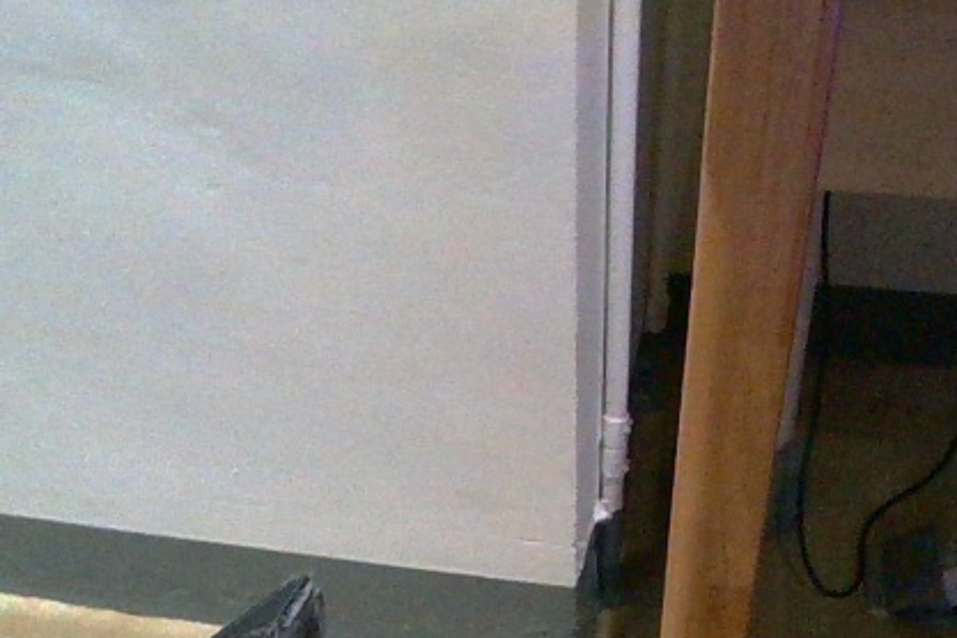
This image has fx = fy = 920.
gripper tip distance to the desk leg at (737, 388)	25.5 cm.
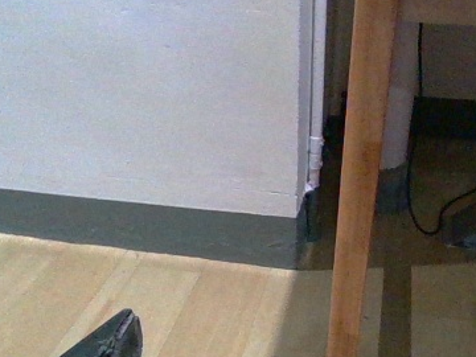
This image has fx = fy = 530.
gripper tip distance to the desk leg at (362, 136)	41.9 cm.
